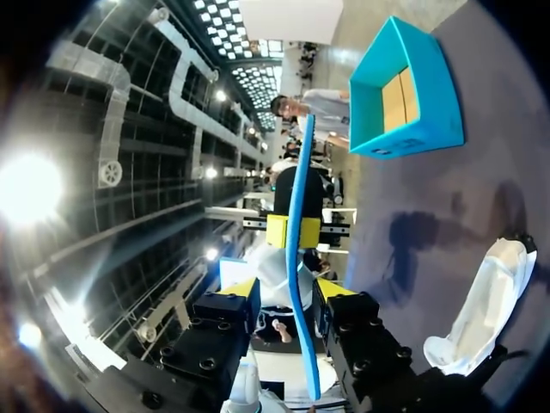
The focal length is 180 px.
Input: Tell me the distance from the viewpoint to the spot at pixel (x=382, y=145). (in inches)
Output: That's 15.6 in.
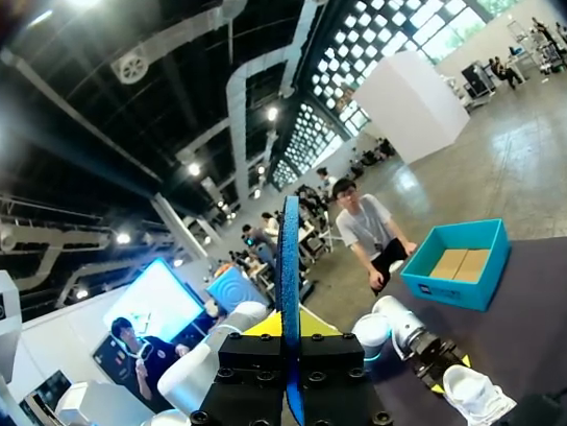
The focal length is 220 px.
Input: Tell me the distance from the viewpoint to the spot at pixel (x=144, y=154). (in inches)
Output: That's 179.5 in.
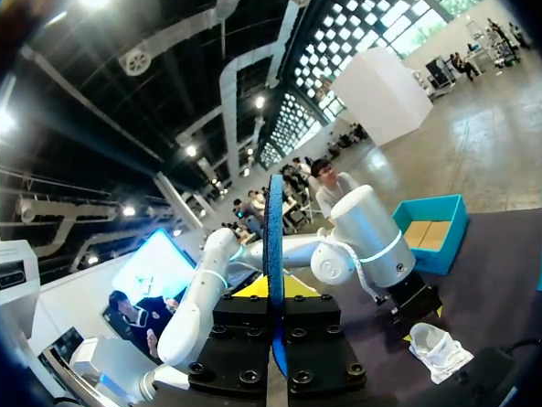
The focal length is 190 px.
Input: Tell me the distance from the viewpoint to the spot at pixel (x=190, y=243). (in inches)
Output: That's 225.6 in.
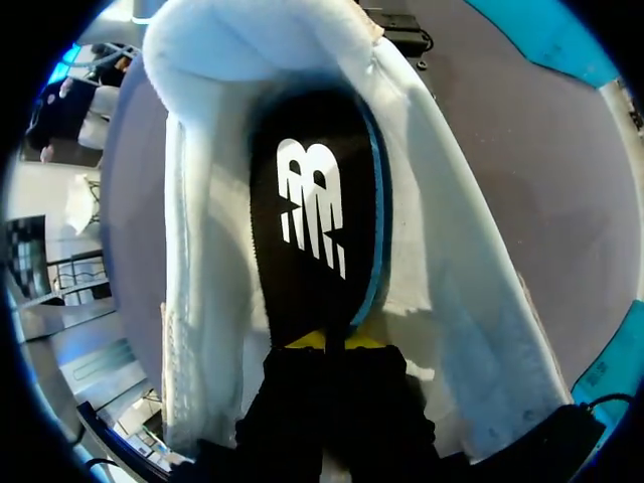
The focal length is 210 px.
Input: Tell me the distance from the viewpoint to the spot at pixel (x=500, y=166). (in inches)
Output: That's 4.1 in.
